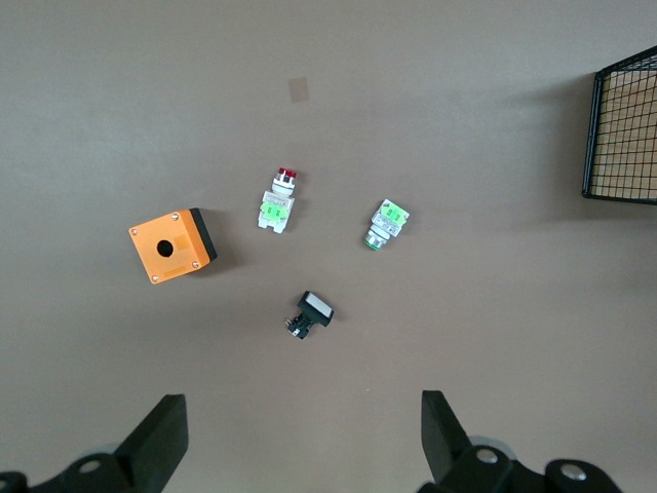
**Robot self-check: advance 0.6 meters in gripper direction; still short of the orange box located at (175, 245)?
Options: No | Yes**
No

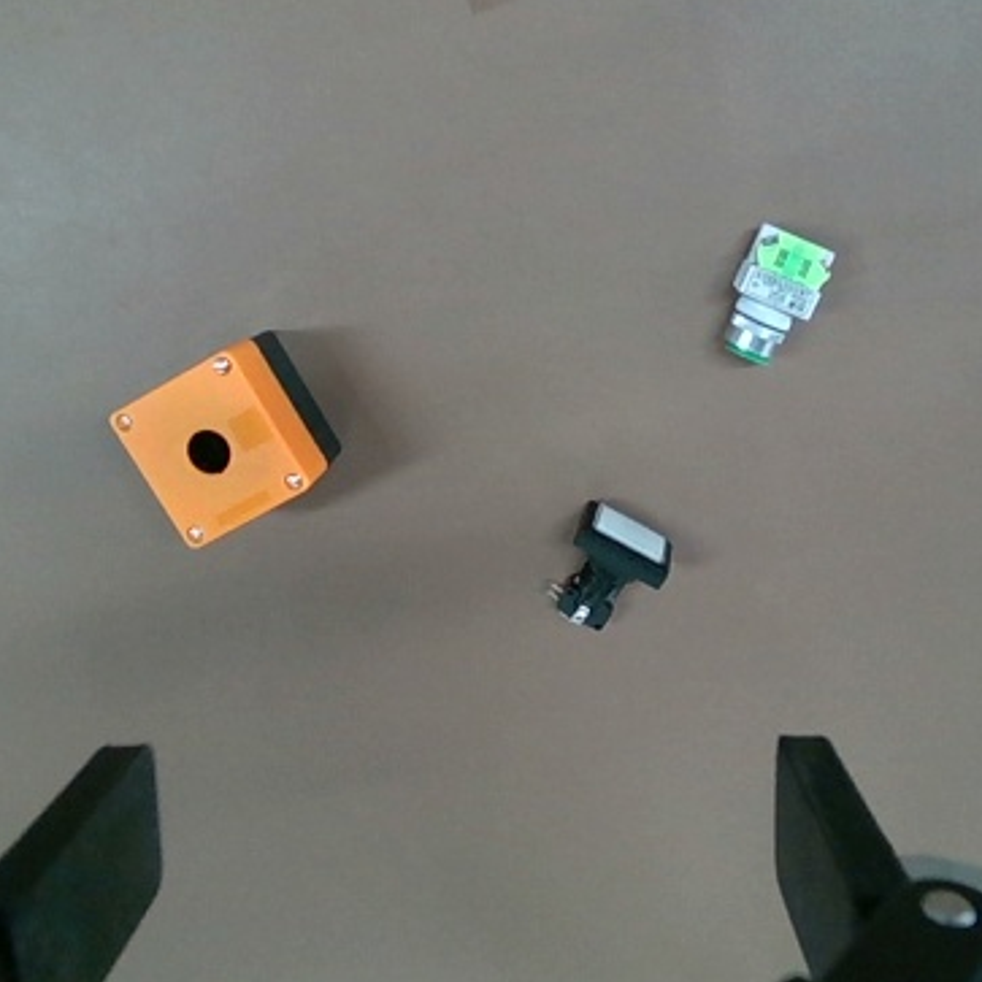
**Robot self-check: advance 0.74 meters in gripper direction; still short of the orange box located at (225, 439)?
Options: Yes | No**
No

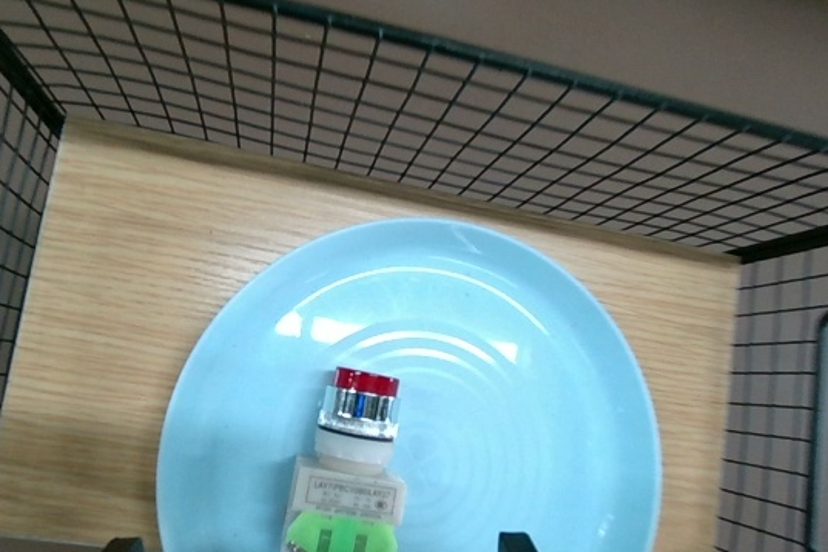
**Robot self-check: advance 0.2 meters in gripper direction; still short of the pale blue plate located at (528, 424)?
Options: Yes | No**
No

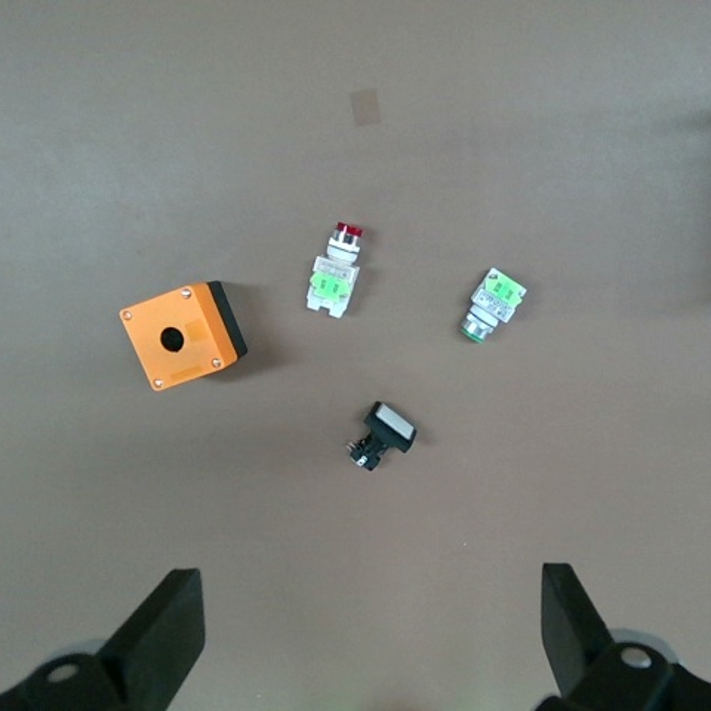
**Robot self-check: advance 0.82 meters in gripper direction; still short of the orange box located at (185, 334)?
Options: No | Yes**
No

